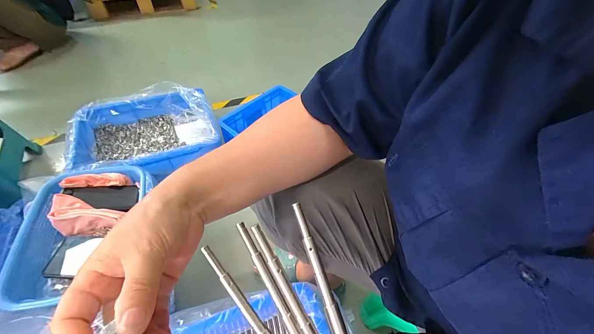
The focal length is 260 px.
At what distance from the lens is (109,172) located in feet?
1.961

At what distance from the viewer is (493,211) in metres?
0.168

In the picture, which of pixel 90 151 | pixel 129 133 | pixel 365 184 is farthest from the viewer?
pixel 129 133

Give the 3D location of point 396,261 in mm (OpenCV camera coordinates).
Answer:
(137, 130, 350)

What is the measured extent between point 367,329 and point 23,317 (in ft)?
2.108

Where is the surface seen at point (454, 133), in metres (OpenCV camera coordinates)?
(0.107, -0.023, 0.173)

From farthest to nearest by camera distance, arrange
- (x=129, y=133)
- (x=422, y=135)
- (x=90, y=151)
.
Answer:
(x=129, y=133), (x=90, y=151), (x=422, y=135)

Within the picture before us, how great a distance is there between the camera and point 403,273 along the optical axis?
34.2 centimetres

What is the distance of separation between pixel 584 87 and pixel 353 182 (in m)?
0.238

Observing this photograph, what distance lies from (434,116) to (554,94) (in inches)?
2.45

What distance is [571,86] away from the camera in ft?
0.420

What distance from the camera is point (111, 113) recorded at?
2.853 feet

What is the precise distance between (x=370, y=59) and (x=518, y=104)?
0.379 feet

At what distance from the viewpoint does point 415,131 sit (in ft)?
0.656

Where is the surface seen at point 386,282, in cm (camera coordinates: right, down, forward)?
(12.6, 16.3, 36.0)

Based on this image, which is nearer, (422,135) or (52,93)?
(422,135)

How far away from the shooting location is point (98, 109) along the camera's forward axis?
2.772 ft

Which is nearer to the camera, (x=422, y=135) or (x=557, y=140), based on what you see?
(x=557, y=140)

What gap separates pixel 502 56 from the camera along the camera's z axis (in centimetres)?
14.8

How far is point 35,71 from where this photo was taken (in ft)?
3.936

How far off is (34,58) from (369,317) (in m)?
1.715

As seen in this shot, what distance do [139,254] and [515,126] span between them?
9.69 inches

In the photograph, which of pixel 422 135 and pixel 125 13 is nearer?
pixel 422 135
